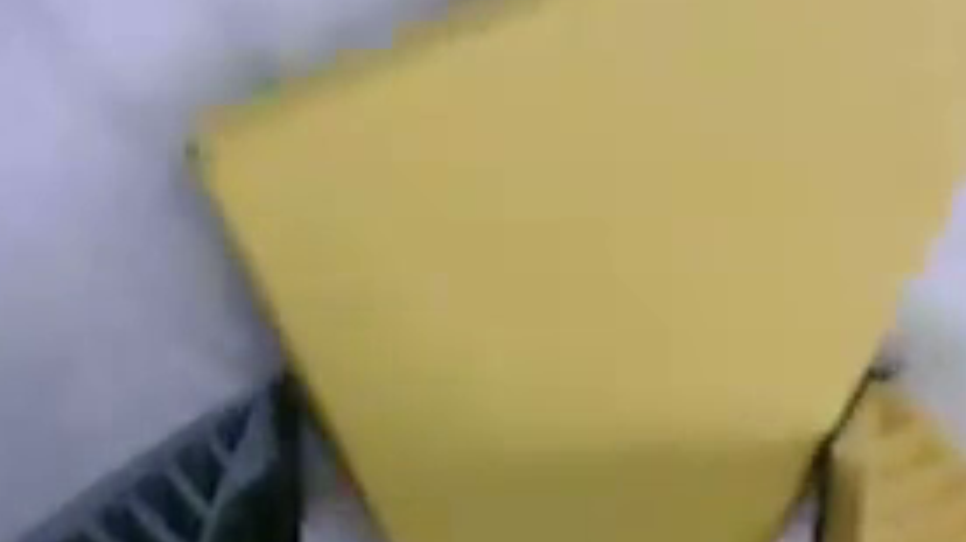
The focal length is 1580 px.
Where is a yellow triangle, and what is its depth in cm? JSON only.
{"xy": [582, 246], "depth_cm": 10.6}
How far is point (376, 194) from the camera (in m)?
0.10
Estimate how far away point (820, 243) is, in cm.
10.6
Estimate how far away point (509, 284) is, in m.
0.11
